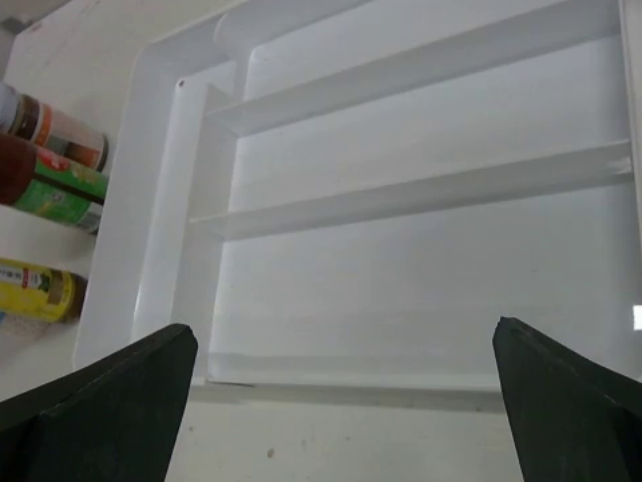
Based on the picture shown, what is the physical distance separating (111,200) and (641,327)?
0.36 meters

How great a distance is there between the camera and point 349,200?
30.3 centimetres

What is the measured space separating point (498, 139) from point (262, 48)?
0.713 feet

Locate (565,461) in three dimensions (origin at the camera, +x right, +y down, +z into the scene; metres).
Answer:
(0.047, 0.042, 0.095)

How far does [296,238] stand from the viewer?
0.34 m

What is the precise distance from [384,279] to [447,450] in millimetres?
95

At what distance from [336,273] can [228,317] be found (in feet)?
0.28

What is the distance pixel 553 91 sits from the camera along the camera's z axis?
0.875 feet

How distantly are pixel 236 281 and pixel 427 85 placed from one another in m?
0.17

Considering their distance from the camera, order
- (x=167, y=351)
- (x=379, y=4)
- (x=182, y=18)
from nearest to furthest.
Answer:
(x=167, y=351) < (x=379, y=4) < (x=182, y=18)

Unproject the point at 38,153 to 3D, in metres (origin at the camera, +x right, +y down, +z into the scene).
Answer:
(-0.213, -0.066, 0.414)

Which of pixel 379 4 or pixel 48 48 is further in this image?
pixel 48 48

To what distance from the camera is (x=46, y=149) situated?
1.398 feet

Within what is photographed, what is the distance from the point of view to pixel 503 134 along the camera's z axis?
0.906 feet

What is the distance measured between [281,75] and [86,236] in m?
0.24

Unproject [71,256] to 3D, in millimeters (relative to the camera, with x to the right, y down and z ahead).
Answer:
(-228, 15, 499)

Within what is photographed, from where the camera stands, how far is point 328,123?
1.157ft

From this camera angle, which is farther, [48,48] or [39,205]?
[48,48]

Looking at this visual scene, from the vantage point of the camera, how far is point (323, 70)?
371 mm

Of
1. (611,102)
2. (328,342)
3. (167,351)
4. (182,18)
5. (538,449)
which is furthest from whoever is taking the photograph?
(182,18)

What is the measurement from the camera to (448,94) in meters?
0.30

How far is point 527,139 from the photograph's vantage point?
267 mm

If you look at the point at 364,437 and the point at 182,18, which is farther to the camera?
the point at 182,18
